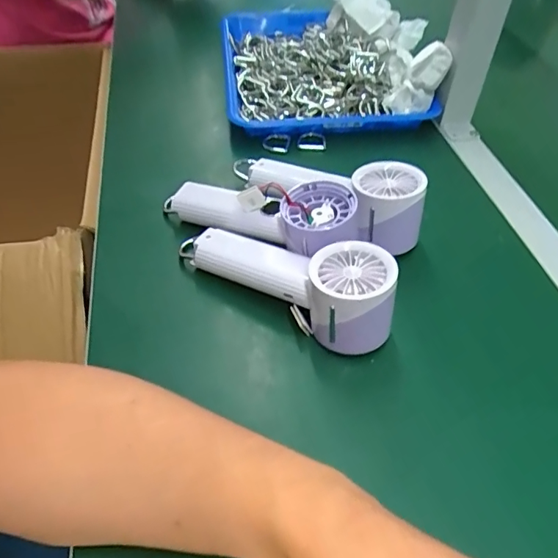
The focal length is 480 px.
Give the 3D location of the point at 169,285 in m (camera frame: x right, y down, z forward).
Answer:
(-0.098, 0.006, 0.435)

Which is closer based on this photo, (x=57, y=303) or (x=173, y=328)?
(x=173, y=328)

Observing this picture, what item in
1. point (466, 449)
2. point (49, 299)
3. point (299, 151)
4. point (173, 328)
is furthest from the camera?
point (299, 151)

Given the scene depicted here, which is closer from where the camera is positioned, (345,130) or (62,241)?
(62,241)

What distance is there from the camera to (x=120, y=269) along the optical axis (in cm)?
45.5

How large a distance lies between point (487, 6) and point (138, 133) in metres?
0.664

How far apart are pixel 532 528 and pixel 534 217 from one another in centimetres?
28.3

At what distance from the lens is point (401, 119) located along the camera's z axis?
566mm

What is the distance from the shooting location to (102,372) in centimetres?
29.6

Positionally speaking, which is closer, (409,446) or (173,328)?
(409,446)

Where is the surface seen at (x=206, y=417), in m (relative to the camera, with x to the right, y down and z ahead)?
(-0.041, 0.078, 0.273)

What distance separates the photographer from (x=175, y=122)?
0.935 meters

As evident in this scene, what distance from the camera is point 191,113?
3.116 ft

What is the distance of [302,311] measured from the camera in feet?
1.234

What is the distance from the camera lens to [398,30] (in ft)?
2.077

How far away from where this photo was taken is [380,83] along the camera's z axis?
0.595 m

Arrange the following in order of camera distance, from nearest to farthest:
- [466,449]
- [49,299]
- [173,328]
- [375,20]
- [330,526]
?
[330,526] → [466,449] → [173,328] → [49,299] → [375,20]

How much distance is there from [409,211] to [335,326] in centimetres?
12.6

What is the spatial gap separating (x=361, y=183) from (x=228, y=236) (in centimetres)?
12.4

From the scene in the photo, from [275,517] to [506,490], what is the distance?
189 millimetres

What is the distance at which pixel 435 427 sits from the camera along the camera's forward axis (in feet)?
1.143

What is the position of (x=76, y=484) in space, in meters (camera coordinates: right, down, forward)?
(-0.102, 0.104, 0.244)

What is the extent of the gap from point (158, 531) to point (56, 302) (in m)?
0.288
